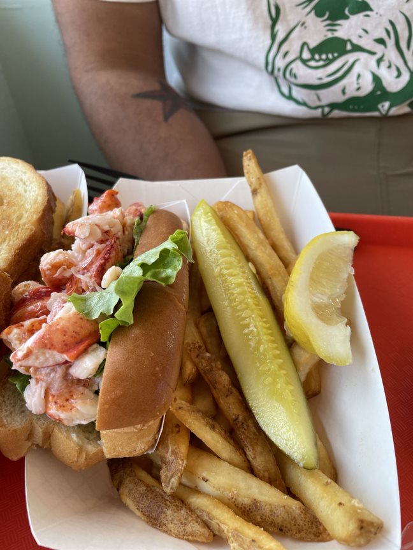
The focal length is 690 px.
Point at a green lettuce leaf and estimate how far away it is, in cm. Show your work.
Pixel: (132, 284)
Endpoints: (88, 318), (188, 240)
Size in the image = √((188 − 88)² + (318 − 240)²) = 127 px
Actual size ≈ 5.6 cm
Depth = focal length × actual size / size in the image = 690 × 5.6 / 127 = 30.4 cm
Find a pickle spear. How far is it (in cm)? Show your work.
Pixel: (253, 340)
Endpoints: (199, 202), (306, 468)
Size in the image = √((306 − 199)² + (468 − 202)²) = 287 px
Actual size ≈ 13.4 cm
Depth = focal length × actual size / size in the image = 690 × 13.4 / 287 = 32.2 cm
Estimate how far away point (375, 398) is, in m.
0.311
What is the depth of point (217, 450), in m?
0.294
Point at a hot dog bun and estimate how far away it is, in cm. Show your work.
Pixel: (144, 357)
Endpoints: (123, 456), (174, 216)
Size in the image = √((174 − 123)² + (456 − 216)²) = 245 px
Actual size ≈ 10.5 cm
Depth = focal length × actual size / size in the image = 690 × 10.5 / 245 = 29.6 cm
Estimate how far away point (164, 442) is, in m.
0.300
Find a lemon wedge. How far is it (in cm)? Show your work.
Pixel: (321, 296)
Endpoints: (318, 356), (325, 233)
Size in the image = √((325 − 318)² + (356 − 233)²) = 123 px
Actual size ≈ 5.7 cm
Depth = focal length × actual size / size in the image = 690 × 5.7 / 123 = 32.0 cm
